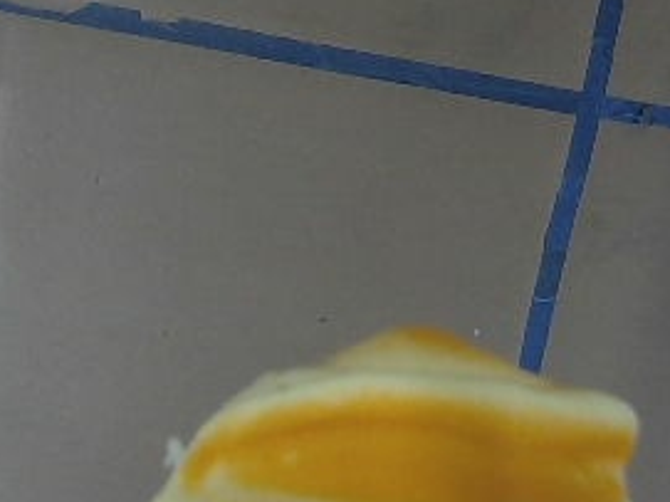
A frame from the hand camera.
**Which one is closer up, the surface at (562, 416) or the surface at (45, 206)? Tell me briefly.**
Looks like the surface at (562, 416).

**Please determine how far apart the surface at (562, 416) and the surface at (354, 359) are. (Unit: mm) Tell me briefly.**
Straight line: 26mm.

**Compare the surface at (594, 265) with the surface at (354, 359): which one is closer to the camera? Tell me briefly.**
The surface at (354, 359), it seems.

**What's the distance to the surface at (95, 25) from the camera position? (Unit: mm) Answer in a sentence.**
It's about 463mm away.

**What's the straight distance from the surface at (95, 25) over to the surface at (273, 179)? (Unit: mm) Tell me briefly.**
roughly 95mm

**How far from the surface at (45, 206) is the surface at (40, 30)? (Unit: mm) Answer in a sentence.**
They're about 71mm apart.

